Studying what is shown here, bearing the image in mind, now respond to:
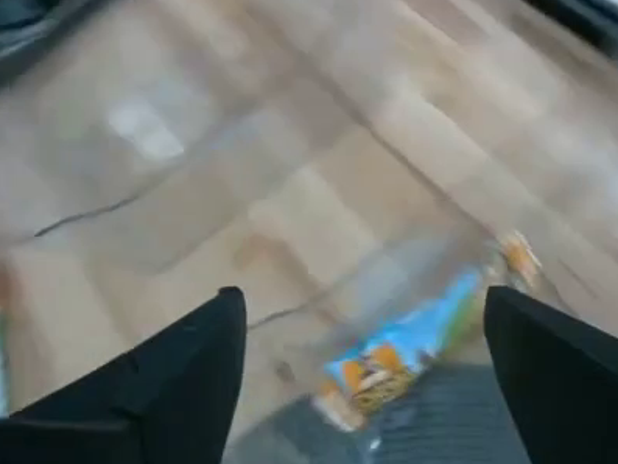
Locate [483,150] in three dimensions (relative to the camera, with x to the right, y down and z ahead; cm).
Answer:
(11.0, -5.2, 31.5)

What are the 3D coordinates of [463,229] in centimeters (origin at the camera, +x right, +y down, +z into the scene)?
(9.3, -0.1, 30.1)

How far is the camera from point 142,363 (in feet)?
0.24

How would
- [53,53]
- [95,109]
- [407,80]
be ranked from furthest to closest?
[53,53], [95,109], [407,80]

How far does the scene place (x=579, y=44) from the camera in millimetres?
319

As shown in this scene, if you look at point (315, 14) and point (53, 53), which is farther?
point (53, 53)

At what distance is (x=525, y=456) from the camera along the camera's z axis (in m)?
0.25

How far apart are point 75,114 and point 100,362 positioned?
0.699ft

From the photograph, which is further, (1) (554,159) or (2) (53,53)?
(2) (53,53)

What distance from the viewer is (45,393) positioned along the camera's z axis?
346 mm

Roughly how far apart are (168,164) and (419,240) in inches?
7.73

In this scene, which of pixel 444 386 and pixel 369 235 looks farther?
pixel 369 235

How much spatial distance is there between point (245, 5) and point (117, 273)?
0.777 feet

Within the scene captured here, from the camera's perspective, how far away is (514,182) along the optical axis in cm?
30.2

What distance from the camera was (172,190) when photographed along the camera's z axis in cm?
37.4

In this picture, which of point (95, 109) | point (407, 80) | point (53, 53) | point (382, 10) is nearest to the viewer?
point (407, 80)

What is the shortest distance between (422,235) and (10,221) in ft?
1.06

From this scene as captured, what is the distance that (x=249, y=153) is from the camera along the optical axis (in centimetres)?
36.6

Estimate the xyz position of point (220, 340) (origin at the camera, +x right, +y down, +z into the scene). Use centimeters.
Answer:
(-1.5, 1.8, 8.7)

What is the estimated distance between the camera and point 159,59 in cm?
42.4

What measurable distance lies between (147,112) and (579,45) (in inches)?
12.53

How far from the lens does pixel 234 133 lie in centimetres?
37.5

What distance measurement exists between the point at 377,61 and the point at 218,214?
15.7 centimetres
